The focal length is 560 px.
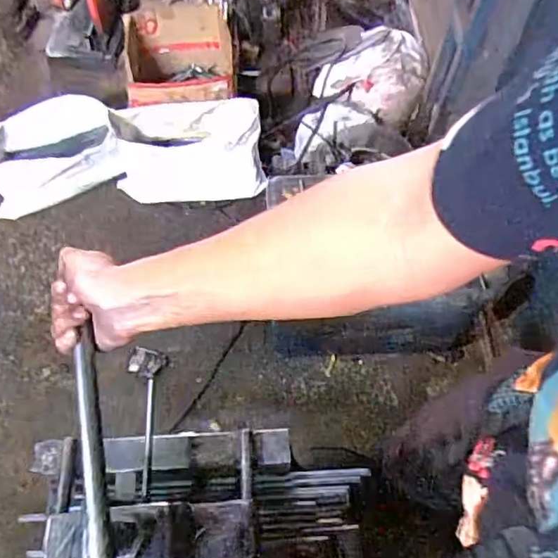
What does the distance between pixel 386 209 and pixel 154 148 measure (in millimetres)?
1248

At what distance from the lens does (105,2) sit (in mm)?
1999

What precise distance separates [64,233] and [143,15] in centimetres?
73.2

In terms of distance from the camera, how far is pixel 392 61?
170.6cm

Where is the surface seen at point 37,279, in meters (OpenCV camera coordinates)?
(-0.696, 0.002, 1.585)

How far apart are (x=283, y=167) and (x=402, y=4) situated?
1.010 metres

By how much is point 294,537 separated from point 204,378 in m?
0.713

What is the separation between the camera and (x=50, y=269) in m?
1.599

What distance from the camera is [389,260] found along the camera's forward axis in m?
0.330

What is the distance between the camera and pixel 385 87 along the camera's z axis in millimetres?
1681

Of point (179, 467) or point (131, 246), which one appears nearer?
point (179, 467)

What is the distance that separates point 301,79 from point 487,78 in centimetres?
65.4

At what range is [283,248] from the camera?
1.231 feet

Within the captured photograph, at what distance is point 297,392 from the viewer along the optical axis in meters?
1.357

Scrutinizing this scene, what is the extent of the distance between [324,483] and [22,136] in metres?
1.428

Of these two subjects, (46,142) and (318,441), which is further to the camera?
(46,142)

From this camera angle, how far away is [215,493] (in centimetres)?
64.1

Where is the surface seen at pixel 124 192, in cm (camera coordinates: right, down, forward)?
(-47.2, -26.3, 168.3)

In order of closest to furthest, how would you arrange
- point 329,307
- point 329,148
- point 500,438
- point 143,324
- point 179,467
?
point 329,307 < point 143,324 < point 500,438 < point 179,467 < point 329,148

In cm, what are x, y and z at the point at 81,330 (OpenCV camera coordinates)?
(-17.3, 4.5, 48.0)

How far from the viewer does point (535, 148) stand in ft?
0.823

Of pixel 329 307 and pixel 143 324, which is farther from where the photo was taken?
pixel 143 324

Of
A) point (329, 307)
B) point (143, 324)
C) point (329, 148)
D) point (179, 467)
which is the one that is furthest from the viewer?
point (329, 148)
